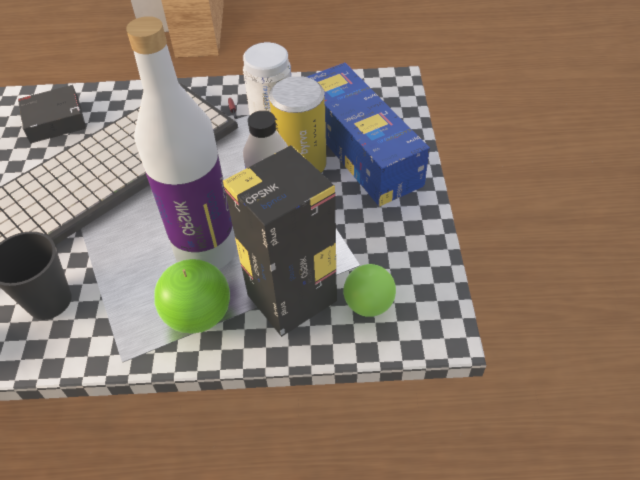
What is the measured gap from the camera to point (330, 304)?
70.7cm

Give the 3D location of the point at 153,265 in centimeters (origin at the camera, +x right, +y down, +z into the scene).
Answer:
(-19.7, 3.0, 75.2)

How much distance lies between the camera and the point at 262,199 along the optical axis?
55.8 cm

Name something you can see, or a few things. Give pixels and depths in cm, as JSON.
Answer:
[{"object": "ball", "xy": [369, 290], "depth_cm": 66.0}, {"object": "bottle", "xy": [179, 154], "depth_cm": 59.7}]

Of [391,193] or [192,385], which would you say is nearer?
[192,385]

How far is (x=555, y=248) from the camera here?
1807mm

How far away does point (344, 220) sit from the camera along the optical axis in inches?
31.05

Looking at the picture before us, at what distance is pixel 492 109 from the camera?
2.19 m

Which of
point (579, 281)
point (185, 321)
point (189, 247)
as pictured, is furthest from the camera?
point (579, 281)

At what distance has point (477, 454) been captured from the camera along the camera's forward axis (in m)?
1.45

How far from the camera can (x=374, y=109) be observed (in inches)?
32.02

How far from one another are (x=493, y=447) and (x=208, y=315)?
1.03 m

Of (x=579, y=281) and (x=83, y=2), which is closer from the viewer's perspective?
(x=579, y=281)

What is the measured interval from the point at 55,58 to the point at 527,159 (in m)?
1.79

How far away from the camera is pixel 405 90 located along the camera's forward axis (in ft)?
3.10

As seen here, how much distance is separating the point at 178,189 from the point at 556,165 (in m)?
1.65

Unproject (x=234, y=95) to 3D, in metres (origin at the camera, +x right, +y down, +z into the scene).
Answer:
(-0.128, -0.216, 0.948)

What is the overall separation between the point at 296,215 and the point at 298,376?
19.5cm
